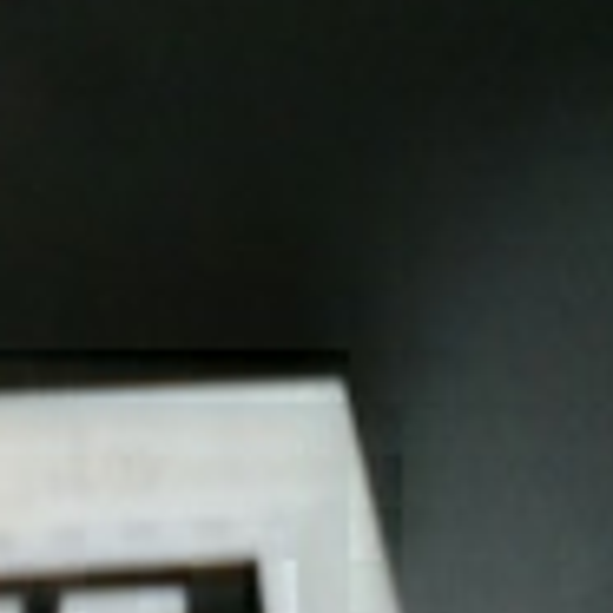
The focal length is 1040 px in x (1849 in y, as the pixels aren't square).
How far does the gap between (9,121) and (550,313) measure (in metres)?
0.051

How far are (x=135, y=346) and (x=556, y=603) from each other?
4.4 centimetres

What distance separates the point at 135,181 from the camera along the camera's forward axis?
9.3cm

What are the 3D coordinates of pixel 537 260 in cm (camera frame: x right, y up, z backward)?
(2.1, 0.2, -9.9)

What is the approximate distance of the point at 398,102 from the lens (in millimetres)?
95

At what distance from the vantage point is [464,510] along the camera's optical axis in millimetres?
103

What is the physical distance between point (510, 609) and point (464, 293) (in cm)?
1.9

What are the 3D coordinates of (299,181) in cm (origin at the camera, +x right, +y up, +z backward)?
(-0.1, 0.6, -9.5)

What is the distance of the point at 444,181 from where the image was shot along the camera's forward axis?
97 millimetres

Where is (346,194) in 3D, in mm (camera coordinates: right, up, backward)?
(4, 6, -96)

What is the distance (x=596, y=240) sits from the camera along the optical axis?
3.94 inches

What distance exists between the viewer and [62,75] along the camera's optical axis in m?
0.090

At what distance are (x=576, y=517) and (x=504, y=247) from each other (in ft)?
0.058

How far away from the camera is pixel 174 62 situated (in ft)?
0.301

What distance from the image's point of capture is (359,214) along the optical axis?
9.6cm

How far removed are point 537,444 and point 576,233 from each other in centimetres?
1.2

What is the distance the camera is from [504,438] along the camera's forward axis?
102mm
